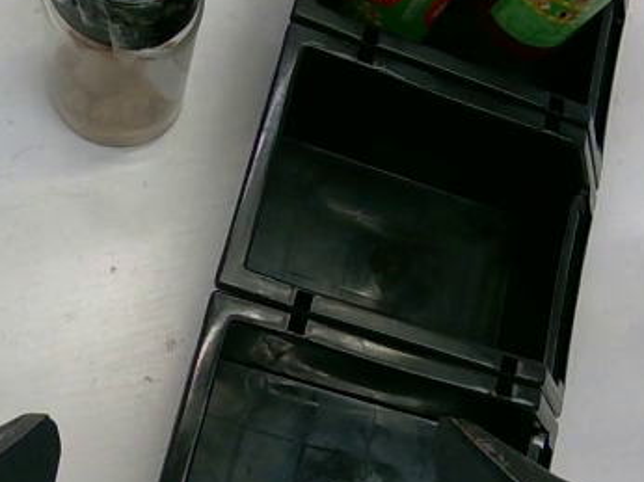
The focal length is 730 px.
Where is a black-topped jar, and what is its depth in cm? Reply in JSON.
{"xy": [121, 36], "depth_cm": 27.1}
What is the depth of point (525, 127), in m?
0.319
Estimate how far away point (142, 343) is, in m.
0.346
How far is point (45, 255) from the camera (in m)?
0.343
